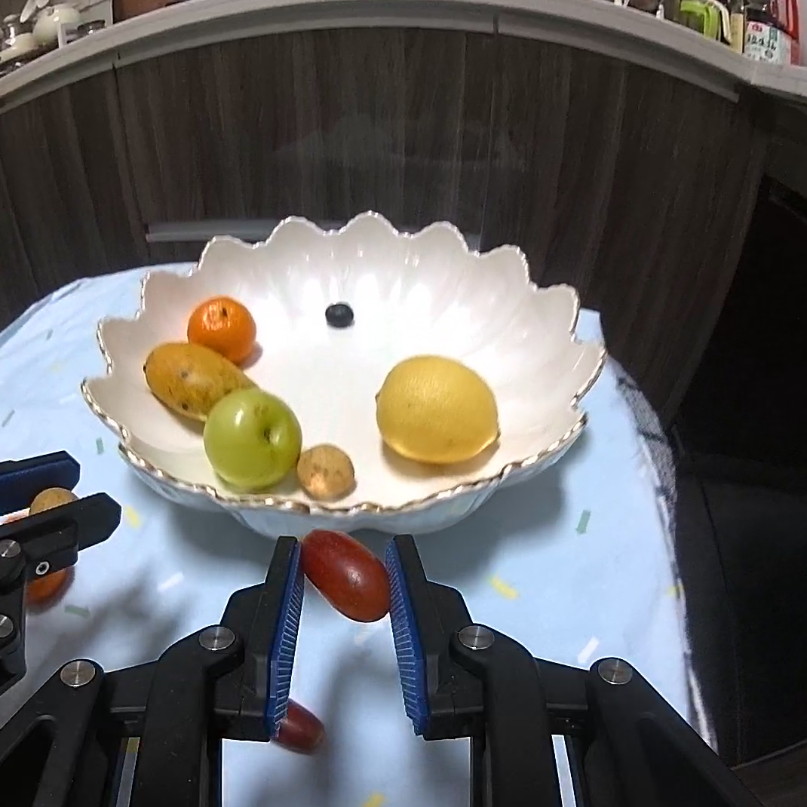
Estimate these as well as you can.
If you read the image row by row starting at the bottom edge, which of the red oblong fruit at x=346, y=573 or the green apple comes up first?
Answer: the red oblong fruit
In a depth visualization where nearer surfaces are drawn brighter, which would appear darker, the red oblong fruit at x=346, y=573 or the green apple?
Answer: the green apple
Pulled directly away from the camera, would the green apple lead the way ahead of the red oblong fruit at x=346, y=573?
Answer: yes
